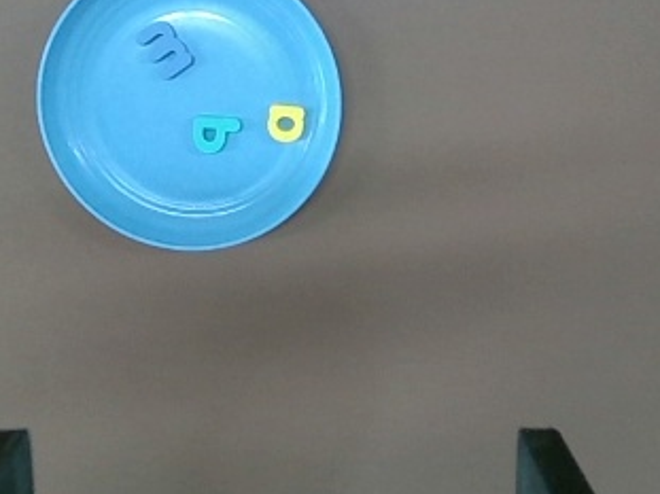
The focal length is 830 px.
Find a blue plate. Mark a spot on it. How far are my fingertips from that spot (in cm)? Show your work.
Where the fingertips would meet: pixel (277, 447), depth: about 16.4 cm
Blue plate: pixel (187, 100), depth: about 55.5 cm
Forward = object depth - fingertip depth = 55.5 - 16.4 = 39.1 cm
Right of the fingertips: about -8.5 cm
Down from the fingertips: about -8.6 cm
Total distance = sqrt(forward^2 + right^2 + down^2) = sqrt(39.1^2 + (-8.5)^2 + (-8.6)^2) = 40.9 cm
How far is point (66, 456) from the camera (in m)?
0.605
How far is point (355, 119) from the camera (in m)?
0.566
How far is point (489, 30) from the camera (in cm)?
55.7
